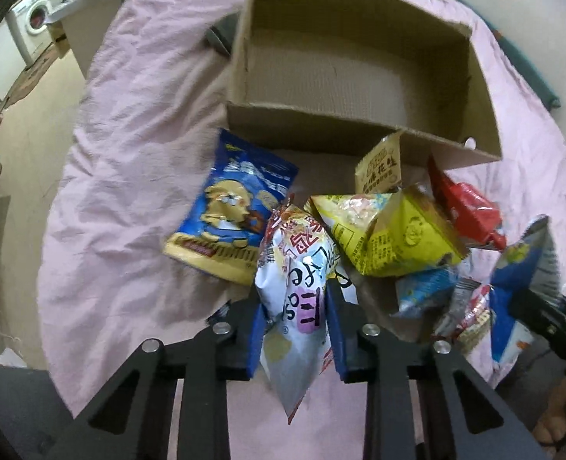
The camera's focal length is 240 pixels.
Input: Quick one: how much further out is the cardboard box at (333, 138) than the white snack packet at (294, 285), in meters?
Output: 0.081
Input: Quick one: how much further out is the spot at (94, 183) than the spot at (291, 214), in meters?
Output: 0.044
Input: Quick one: how much further out is the pink blanket at (139, 169) than the spot at (433, 289), in meters?
Output: 0.043
Input: Quick one: how much further out is the spot at (117, 238) than the spot at (404, 135), in meters?
Output: 0.023
Input: How far off is the spot at (372, 221) from whoever took this picture, in meters?
Output: 0.135
Input: Find the distance between the spot at (122, 355) and the camera. [meters]
Output: 0.145
